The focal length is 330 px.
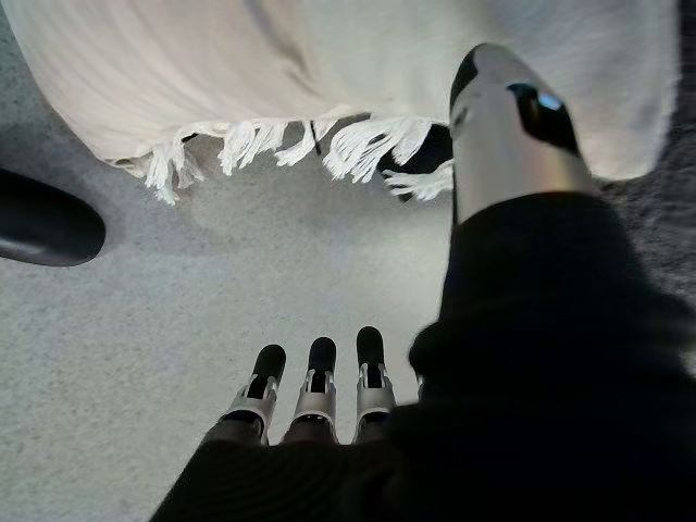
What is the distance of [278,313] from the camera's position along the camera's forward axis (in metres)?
0.403

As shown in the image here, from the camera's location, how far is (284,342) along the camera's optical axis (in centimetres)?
41.5

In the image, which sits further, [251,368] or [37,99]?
[251,368]

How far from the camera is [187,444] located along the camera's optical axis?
14.69 inches

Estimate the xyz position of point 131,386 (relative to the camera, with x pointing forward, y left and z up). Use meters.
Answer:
(0.331, 0.207, -0.122)

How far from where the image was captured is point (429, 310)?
54.8 cm

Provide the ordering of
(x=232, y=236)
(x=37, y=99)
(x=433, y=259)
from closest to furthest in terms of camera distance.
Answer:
(x=37, y=99) < (x=232, y=236) < (x=433, y=259)

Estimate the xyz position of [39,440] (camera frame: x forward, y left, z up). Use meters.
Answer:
(0.298, 0.271, -0.160)

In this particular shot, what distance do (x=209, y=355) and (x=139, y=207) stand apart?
0.169 meters

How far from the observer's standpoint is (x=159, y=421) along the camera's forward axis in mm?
352

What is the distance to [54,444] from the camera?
1.002ft

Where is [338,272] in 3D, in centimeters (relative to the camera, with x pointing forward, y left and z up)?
(43.7, 0.1, -1.1)

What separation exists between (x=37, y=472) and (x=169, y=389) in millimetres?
124

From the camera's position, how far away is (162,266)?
1.068 ft

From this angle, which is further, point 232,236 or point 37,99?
point 232,236

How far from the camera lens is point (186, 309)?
345 millimetres

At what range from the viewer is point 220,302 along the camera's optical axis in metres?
0.362

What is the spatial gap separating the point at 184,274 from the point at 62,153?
0.453ft

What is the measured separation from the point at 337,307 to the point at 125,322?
9.45 inches

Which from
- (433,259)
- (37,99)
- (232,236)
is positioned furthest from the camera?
(433,259)

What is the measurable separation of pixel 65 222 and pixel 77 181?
0.122 ft

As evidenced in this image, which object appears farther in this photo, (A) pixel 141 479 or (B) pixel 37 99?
(A) pixel 141 479

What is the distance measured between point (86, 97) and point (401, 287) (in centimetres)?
41.6
